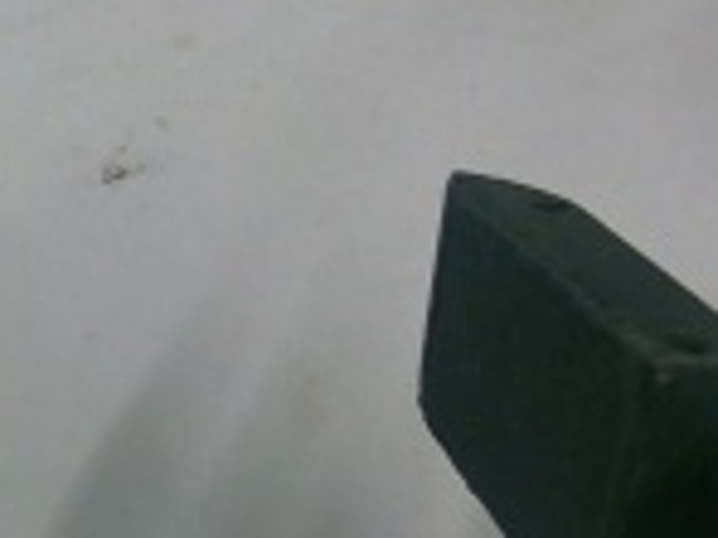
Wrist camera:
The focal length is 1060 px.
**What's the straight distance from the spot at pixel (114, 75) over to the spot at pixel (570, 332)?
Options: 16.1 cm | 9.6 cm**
9.6 cm

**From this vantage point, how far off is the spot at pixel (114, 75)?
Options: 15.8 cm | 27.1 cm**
15.8 cm

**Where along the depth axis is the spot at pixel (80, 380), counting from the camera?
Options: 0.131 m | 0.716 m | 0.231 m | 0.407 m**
0.131 m

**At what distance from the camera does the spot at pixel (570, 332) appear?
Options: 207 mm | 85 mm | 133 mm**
85 mm

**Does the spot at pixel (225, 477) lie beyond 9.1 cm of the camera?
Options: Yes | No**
Yes

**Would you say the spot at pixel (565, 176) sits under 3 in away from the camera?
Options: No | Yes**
No

